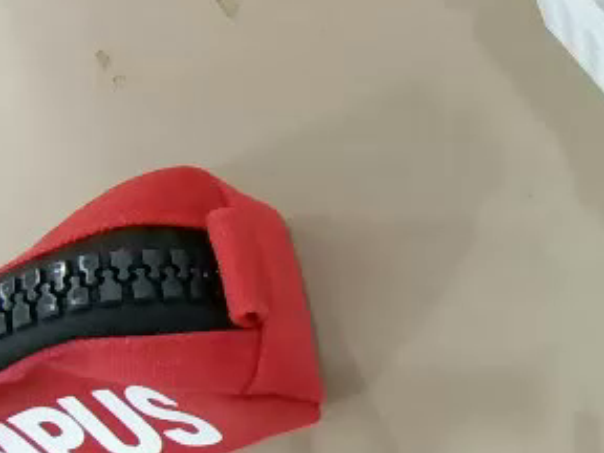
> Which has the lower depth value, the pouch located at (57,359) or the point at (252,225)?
the pouch located at (57,359)
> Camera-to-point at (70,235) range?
around 20.0 cm
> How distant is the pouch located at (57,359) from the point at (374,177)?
around 12.9 cm
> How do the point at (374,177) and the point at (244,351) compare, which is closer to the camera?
the point at (244,351)
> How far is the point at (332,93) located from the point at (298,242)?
around 5.6 cm
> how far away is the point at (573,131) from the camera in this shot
around 24.5 cm
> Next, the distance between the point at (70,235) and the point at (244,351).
around 5.6 cm
